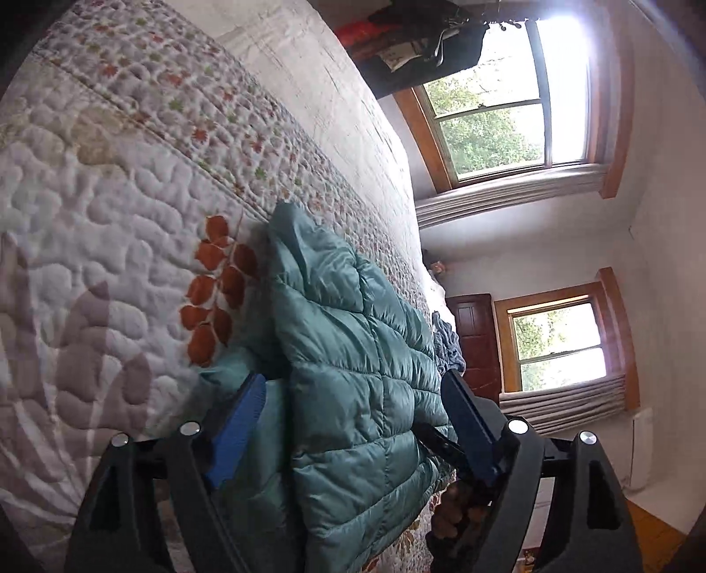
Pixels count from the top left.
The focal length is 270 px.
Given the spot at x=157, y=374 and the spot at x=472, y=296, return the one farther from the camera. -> The spot at x=472, y=296.
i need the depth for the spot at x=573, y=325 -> 221.1 cm.
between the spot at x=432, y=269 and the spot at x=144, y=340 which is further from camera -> The spot at x=432, y=269.
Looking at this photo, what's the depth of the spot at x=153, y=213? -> 15.9 cm.
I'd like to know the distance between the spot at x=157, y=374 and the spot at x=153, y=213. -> 12.0 cm.
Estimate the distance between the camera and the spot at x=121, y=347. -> 12.7 cm.
